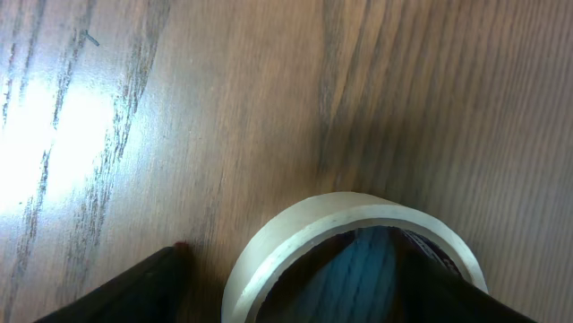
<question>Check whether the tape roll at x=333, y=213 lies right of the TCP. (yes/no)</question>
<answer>Yes.</answer>
